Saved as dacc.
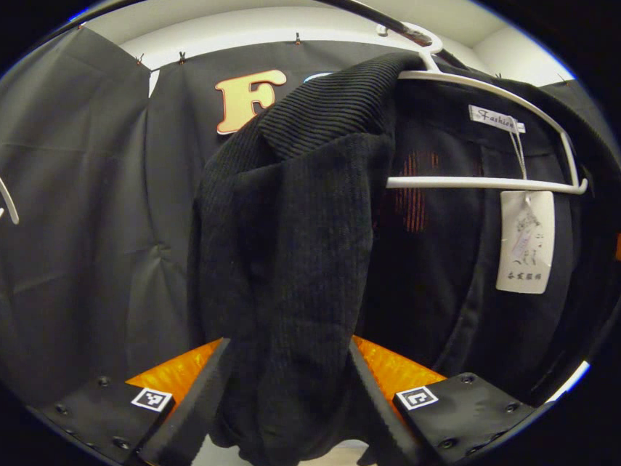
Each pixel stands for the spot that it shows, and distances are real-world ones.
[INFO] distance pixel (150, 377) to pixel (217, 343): 2.0 inches.
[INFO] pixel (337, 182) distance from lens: 4.0 inches.
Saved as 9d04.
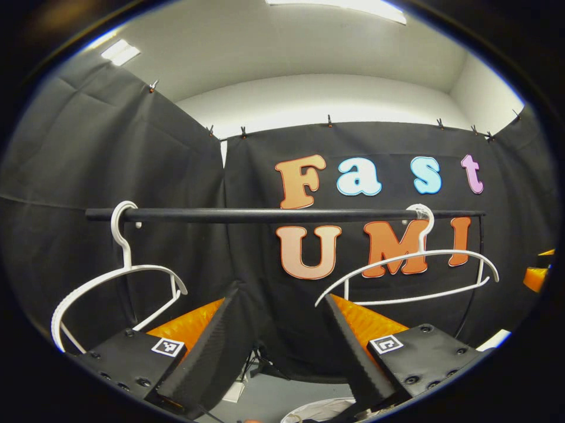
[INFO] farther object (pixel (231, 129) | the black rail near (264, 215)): Pixel (231, 129).
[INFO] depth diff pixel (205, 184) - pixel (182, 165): 7.1 inches.
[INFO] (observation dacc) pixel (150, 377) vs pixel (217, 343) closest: Pixel (150, 377).
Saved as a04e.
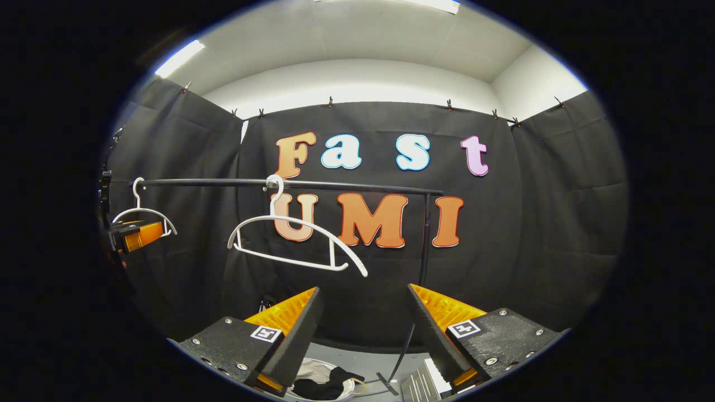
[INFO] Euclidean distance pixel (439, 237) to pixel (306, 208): 31.1 inches.
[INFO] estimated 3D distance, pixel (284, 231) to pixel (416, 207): 31.9 inches.
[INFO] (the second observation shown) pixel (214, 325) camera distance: 4.0 inches.
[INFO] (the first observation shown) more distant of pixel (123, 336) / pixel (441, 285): Pixel (123, 336).
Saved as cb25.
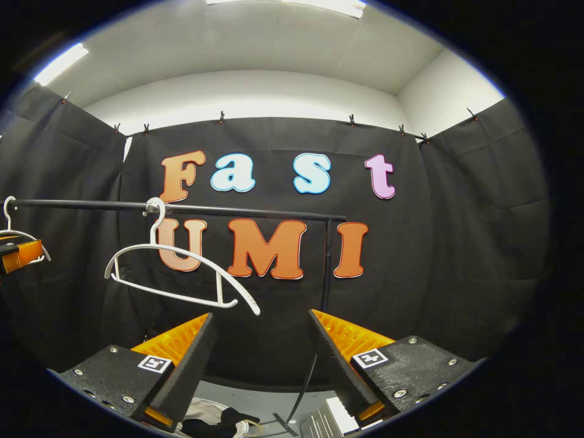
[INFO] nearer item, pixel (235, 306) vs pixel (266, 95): Pixel (235, 306).
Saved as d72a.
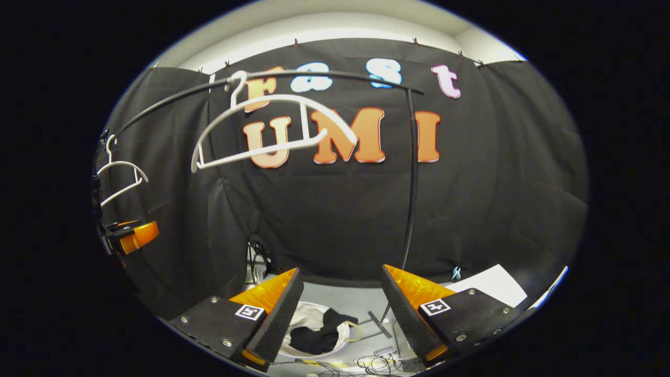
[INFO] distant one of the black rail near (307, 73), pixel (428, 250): Pixel (428, 250).
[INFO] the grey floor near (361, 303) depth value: 42.4 inches.
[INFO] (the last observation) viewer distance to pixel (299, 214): 40.1 inches.
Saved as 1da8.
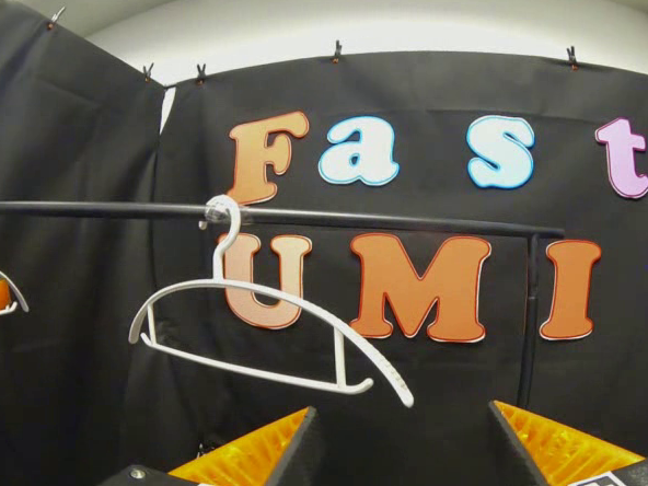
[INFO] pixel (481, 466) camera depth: 31.7 inches.
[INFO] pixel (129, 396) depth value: 39.7 inches.
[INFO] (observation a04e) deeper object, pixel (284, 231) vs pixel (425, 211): Pixel (284, 231).
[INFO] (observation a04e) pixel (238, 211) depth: 43.6 inches.
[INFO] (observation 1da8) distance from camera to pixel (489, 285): 33.8 inches.
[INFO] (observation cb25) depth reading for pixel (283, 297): 36.1 inches.
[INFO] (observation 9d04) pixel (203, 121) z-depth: 70.5 inches.
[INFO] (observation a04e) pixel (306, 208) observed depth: 39.8 inches.
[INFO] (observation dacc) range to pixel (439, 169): 5.1 inches.
